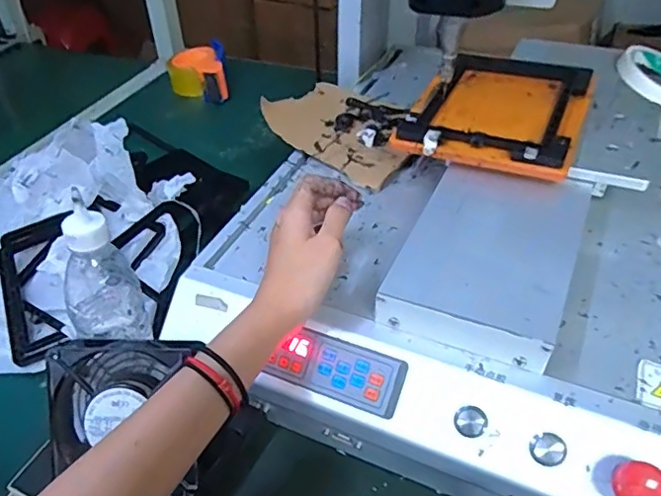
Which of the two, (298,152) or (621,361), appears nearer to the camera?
(621,361)

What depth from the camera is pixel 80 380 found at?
0.416 m

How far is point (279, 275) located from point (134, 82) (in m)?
0.864

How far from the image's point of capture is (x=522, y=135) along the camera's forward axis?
0.532m

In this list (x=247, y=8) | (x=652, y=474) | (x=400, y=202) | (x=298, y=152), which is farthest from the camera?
(x=247, y=8)

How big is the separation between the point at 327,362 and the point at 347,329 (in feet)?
0.095

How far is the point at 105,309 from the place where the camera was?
1.577 feet

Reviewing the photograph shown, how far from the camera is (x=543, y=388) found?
1.234 feet

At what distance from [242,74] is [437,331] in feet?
2.601

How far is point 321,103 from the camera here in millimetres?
670

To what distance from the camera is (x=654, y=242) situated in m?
0.492

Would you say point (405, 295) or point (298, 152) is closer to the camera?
point (405, 295)

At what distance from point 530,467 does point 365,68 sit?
555mm

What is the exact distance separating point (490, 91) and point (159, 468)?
479 millimetres

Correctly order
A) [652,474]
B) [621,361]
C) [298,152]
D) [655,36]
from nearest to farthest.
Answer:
[652,474], [621,361], [298,152], [655,36]

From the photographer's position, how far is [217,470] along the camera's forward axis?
1.432 ft

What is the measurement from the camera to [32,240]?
63.3cm

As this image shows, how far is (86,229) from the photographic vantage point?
400 millimetres

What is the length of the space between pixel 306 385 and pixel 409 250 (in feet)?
0.432

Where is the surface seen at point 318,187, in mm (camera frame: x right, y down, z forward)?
(-11, -47, 449)

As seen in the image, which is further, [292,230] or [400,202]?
[400,202]

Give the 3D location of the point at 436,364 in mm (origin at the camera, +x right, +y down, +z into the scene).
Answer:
(73, 83, 395)

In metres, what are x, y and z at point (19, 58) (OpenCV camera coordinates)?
(-0.738, -0.445, 1.304)
